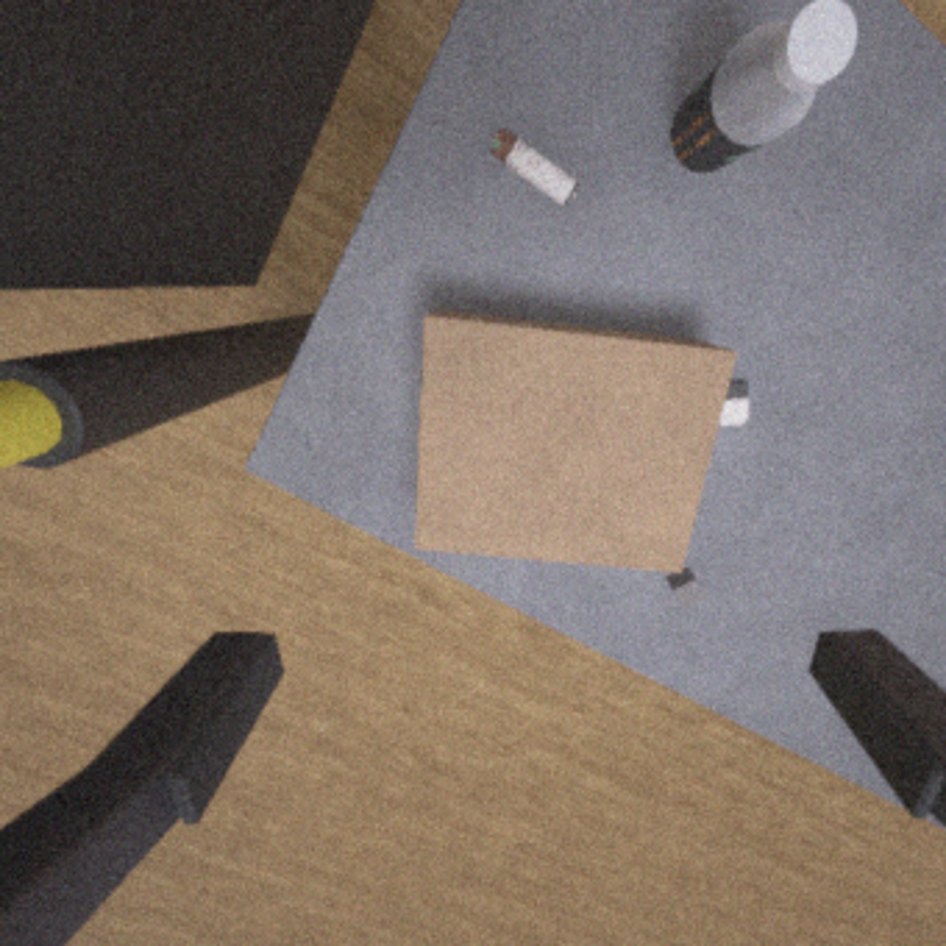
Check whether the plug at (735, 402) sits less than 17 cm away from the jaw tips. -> no
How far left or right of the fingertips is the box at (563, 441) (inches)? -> Approximately 1.0 in right.
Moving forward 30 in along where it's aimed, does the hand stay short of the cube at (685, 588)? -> no
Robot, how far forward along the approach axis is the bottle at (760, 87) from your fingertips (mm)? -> Roughly 230 mm.
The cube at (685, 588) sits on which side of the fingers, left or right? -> Right!
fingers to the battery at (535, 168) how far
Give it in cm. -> The gap is 36.5 cm.
